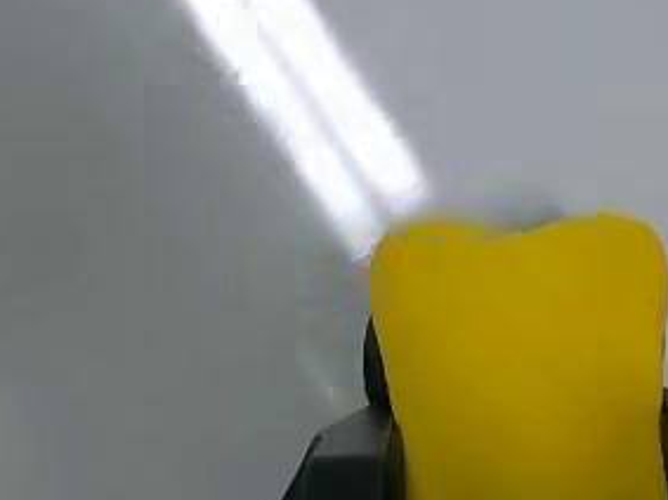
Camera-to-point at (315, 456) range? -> 80 millimeters
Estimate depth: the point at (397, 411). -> 87 millimeters
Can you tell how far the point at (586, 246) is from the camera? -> 97 millimeters
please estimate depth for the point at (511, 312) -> 92 millimeters
